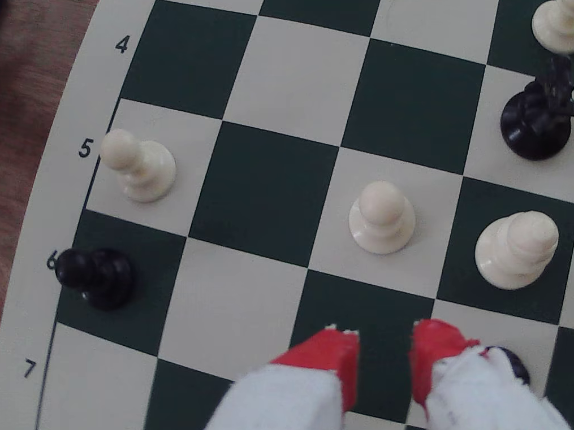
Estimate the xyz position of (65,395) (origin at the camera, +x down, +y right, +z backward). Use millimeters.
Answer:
(57, -70, -201)

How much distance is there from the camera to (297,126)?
0.21 metres

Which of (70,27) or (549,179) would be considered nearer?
(549,179)

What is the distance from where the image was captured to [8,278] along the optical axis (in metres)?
0.21

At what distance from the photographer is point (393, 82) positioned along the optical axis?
20.7 cm

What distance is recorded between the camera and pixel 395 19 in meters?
0.21

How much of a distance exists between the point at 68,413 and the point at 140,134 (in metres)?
0.09

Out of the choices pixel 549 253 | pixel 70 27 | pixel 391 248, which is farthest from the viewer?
pixel 70 27

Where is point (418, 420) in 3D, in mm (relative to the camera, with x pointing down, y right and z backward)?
(58, 36, -186)

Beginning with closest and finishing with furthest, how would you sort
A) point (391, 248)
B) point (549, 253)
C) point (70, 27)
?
point (549, 253)
point (391, 248)
point (70, 27)

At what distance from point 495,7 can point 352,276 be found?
3.83 inches

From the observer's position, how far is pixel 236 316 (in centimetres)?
19.9

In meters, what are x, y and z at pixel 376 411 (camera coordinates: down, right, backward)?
(0.055, 0.024, -0.188)

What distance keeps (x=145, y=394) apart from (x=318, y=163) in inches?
3.40

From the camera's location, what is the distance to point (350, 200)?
20.1cm

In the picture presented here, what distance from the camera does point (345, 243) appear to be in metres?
0.20

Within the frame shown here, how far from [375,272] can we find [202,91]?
77 mm

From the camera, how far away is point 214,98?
21.3 centimetres

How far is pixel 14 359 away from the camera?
0.21 metres

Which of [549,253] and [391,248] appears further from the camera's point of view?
[391,248]

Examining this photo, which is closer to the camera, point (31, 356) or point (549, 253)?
point (549, 253)

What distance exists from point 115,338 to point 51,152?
6.5 cm

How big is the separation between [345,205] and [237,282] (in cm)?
3.8
